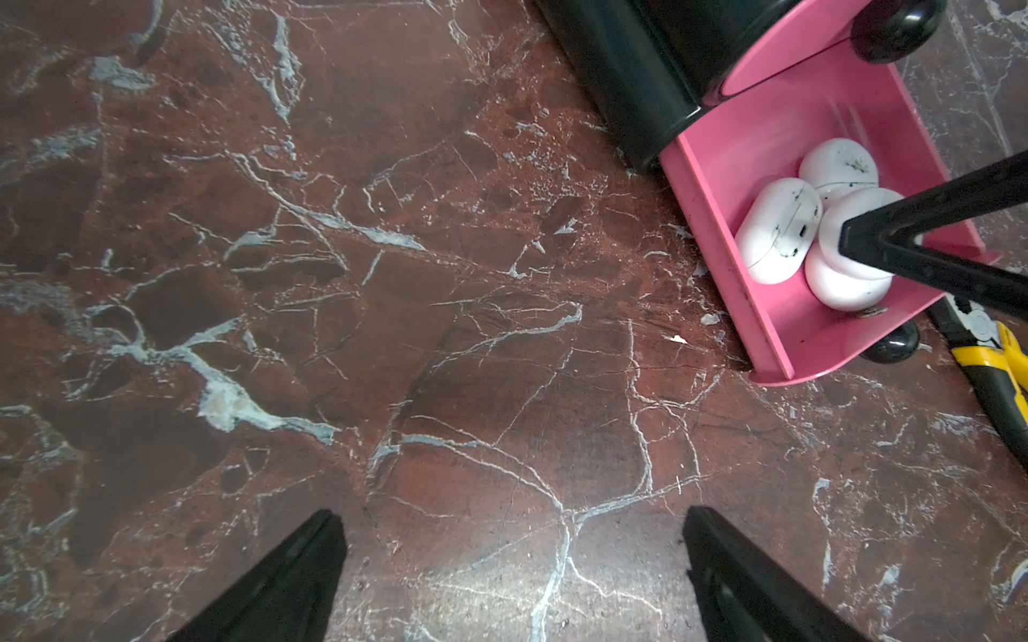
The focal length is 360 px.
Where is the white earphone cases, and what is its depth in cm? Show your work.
Pixel: (778, 237)
Edges: (748, 213), (809, 247)
Size in pixels = √((809 − 748)² + (247 − 213)²) = 70 px
Real size ≈ 3.9 cm
Distance = focal length × real size ÷ size in pixels = 360 × 3.9 ÷ 70 = 20.1 cm
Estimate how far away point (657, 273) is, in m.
0.229
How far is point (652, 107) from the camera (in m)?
0.190
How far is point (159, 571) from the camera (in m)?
0.162
